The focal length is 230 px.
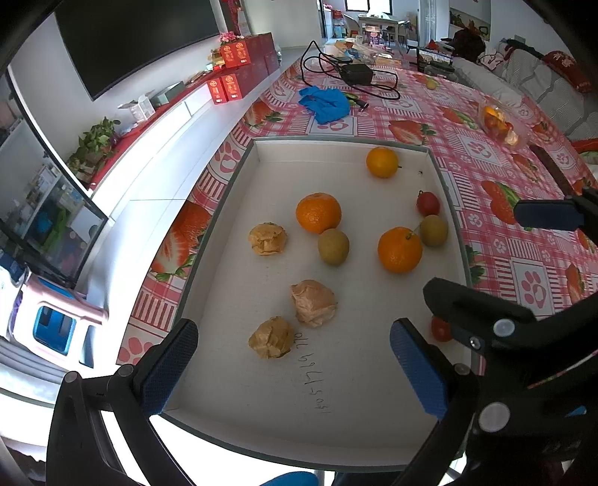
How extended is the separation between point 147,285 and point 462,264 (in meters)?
0.26

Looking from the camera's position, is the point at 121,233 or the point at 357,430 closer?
the point at 357,430

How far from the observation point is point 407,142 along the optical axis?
0.27m

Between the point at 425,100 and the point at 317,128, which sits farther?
the point at 425,100

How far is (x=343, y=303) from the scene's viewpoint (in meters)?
0.17

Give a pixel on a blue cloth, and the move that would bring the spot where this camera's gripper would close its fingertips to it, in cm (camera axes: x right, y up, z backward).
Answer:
(325, 103), offset (5.7, 29.7, -20.2)

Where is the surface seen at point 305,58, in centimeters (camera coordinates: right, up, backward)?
(3.4, 53.5, -45.5)

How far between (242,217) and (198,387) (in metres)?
0.16

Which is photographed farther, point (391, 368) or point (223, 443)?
point (391, 368)

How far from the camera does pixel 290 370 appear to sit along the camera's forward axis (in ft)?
0.48

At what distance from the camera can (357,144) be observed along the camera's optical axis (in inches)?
8.95

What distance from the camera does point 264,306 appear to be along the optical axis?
0.572ft

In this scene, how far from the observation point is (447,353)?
13.3cm

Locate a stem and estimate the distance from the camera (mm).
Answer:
[409, 235], 152 mm

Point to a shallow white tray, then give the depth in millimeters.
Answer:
(232, 411), 135 millimeters

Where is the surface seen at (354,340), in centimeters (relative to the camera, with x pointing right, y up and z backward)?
(4.3, -6.1, -15.2)

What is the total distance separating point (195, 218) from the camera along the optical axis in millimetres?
215

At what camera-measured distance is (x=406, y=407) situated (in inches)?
4.74

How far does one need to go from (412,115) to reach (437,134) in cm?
6.8

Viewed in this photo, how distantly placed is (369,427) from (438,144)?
13.99 inches
